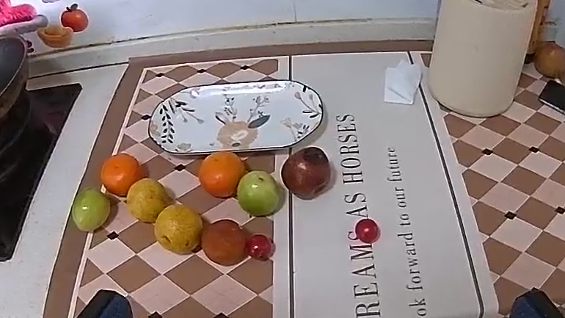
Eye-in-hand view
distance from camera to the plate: 28.6 inches
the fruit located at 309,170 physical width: 2.6 inches
